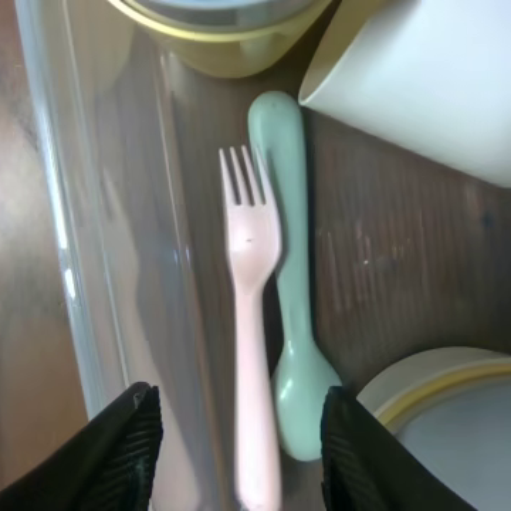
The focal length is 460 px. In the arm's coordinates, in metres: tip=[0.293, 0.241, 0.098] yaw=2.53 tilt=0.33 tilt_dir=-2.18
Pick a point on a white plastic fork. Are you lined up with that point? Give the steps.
White plastic fork: pixel (250, 206)
Spot straight below the gripper: (236, 311)
Gap right in the picture ≈ 0.006 m
Gap up in the picture ≈ 0.044 m
Picture right, in the arm's axes = (cos(yaw), sin(yaw)) = (cos(2.53), sin(2.53)) = (-0.819, 0.574)
Picture up, in the arm's axes = (-sin(yaw), cos(yaw)) = (-0.574, -0.819)
Move = gap right · picture right + gap up · picture up = 0.006 · (-0.819, 0.574) + 0.044 · (-0.574, -0.819) = (-0.030, -0.033) m
Target = tip + move = (0.293, 0.241) + (-0.030, -0.033) = (0.263, 0.208) m
Length of the move = √((-0.030)² + (-0.033)²) = 0.045 m
Lined up (within 0.02 m)? 0.045 ≥ 0.02, so no
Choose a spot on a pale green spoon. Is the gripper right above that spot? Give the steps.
Pale green spoon: pixel (304, 378)
Spot straight below the gripper: (236, 311)
Gap right in the picture ≈ 0.030 m
Gap up in the picture ≈ -0.030 m
Picture right, in the arm's axes = (cos(yaw), sin(yaw)) = (cos(2.53), sin(2.53)) = (-0.819, 0.574)
Picture up, in the arm's axes = (-sin(yaw), cos(yaw)) = (-0.574, -0.819)
Move = gap right · picture right + gap up · picture up = 0.030 · (-0.819, 0.574) + (-0.030) · (-0.574, -0.819) = (-0.007, 0.042) m
Target = tip + move = (0.293, 0.241) + (-0.007, 0.042) = (0.286, 0.283) m
Length of the move = √((-0.007)² + 0.042²) = 0.043 m
Lined up (within 0.02 m)? 0.043 ≥ 0.02, so no
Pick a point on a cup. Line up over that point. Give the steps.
Cup: pixel (490, 83)
Spot straight below the gripper: (236, 311)
Gap right in the picture ≈ 0.071 m
Gap up in the picture ≈ 0.079 m
Picture right, in the arm's axes = (cos(yaw), sin(yaw)) = (cos(2.53), sin(2.53)) = (-0.819, 0.574)
Picture up, in the arm's axes = (-sin(yaw), cos(yaw)) = (-0.574, -0.819)
Move = gap right · picture right + gap up · picture up = 0.071 · (-0.819, 0.574) + 0.079 · (-0.574, -0.819) = (-0.103, -0.024) m
Target = tip + move = (0.293, 0.241) + (-0.103, -0.024) = (0.190, 0.217) m
Length of the move = √((-0.103)² + (-0.024)²) = 0.106 m
Lined up to begin with (within 0.02 m)? 0.106 ≥ 0.02, so no
